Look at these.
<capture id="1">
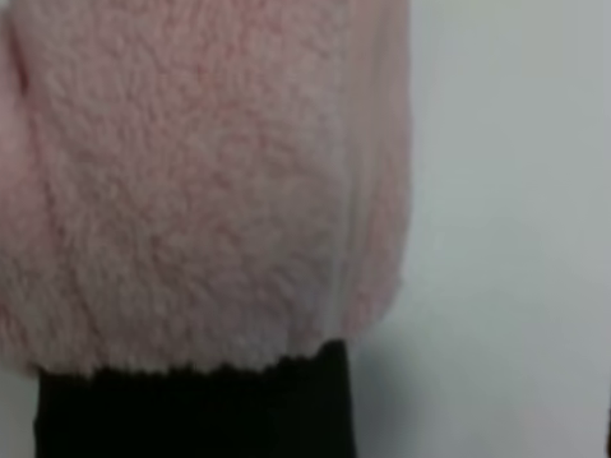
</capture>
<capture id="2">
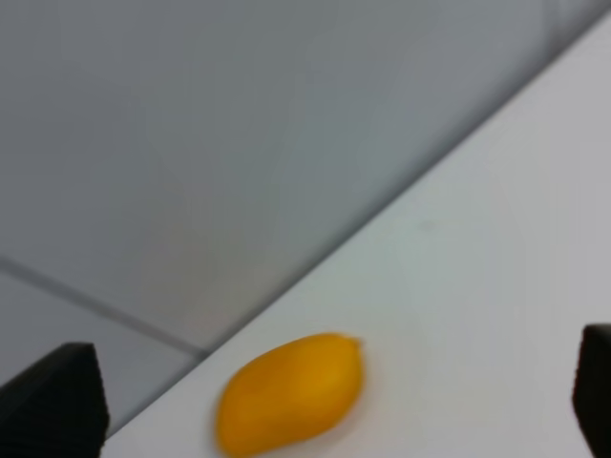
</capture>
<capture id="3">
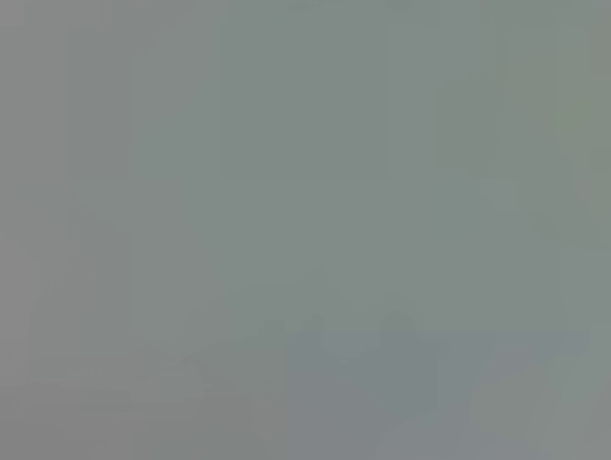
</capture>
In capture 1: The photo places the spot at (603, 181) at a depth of 168 millimeters.
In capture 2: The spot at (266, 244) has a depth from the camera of 453 millimeters.
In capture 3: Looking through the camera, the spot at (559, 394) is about 359 millimeters away.
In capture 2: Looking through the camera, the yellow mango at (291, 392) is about 333 millimeters away.
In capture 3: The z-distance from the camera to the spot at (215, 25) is 440 millimeters.
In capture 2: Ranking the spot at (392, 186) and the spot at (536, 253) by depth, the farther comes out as the spot at (392, 186).
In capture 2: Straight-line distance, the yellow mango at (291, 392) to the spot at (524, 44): 352 millimeters.
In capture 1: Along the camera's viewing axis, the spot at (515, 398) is 162 millimeters out.
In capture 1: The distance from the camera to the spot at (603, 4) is 174 millimeters.
